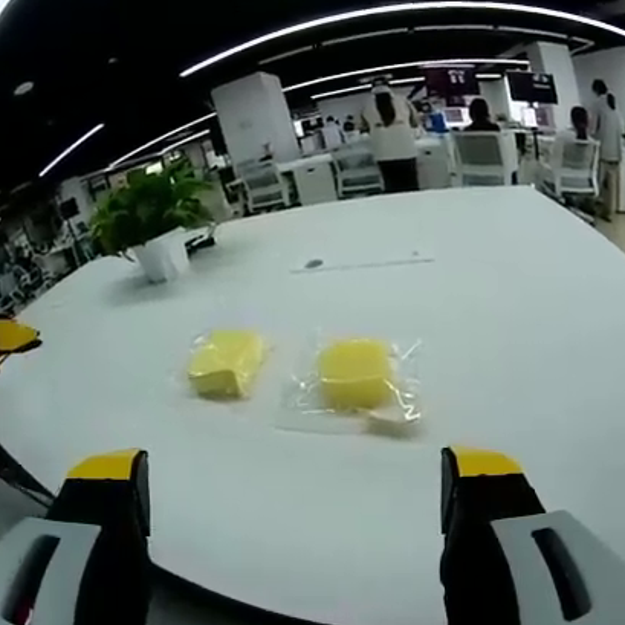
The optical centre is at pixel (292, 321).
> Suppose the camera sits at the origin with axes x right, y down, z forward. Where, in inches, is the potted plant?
(-14.5, -9.1, 28.0)
